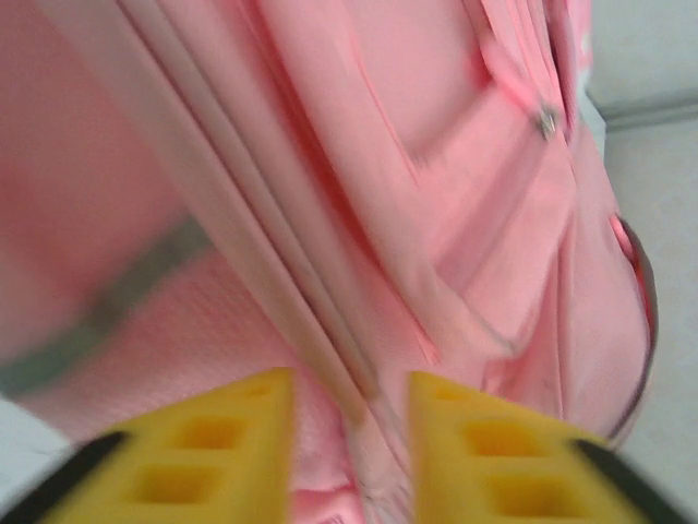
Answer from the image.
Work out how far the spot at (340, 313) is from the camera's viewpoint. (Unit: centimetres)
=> 9 cm.
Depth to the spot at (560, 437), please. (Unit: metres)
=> 0.07 m.
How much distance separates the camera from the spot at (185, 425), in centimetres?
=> 7 cm.
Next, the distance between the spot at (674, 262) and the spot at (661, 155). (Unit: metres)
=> 0.16 m.
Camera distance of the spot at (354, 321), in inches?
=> 4 in.
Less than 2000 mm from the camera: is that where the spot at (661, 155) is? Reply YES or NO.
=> YES.
